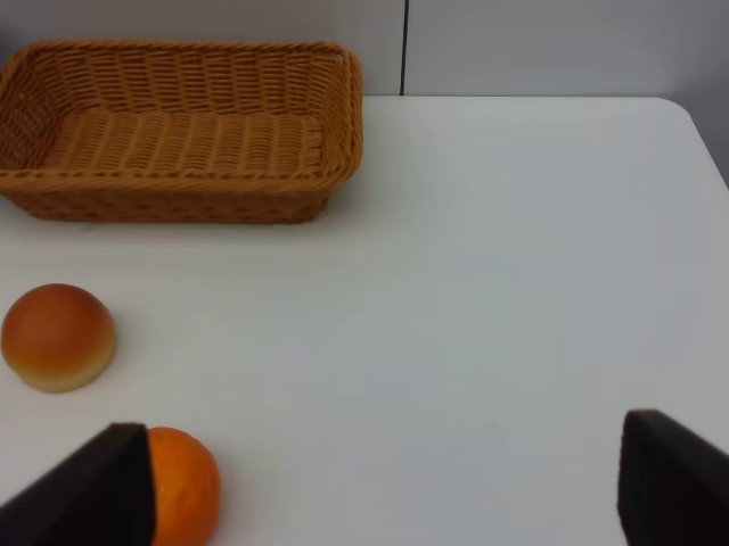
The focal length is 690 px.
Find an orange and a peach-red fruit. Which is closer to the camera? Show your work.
Orange: at (183, 488), depth ≈ 34.3 cm
Peach-red fruit: at (57, 337), depth ≈ 41.6 cm
Comparison: 34.3 < 41.6
Closer to the camera: orange
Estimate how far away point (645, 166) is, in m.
0.63
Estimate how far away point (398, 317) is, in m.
0.49
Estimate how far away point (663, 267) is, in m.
0.54
